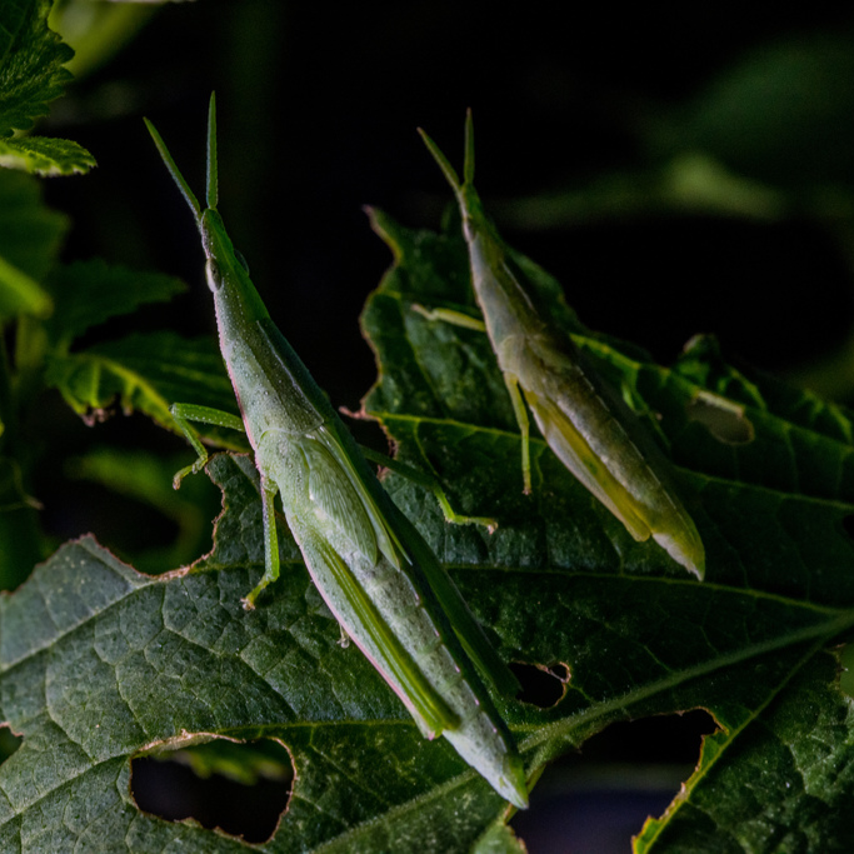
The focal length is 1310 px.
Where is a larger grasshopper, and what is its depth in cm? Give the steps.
Pixel: (346, 520)
Edge pixels: (151, 125), (520, 807)
Span in the image = √((520 − 151)² + (807 − 125)²) = 775 px
Actual span ≈ 4.3 cm
Distance = focal length × actual span ÷ span in the image = 1310 × 4.3 ÷ 775 = 7.3 cm
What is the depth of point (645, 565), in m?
0.07
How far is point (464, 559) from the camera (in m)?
0.07
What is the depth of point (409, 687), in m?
0.07
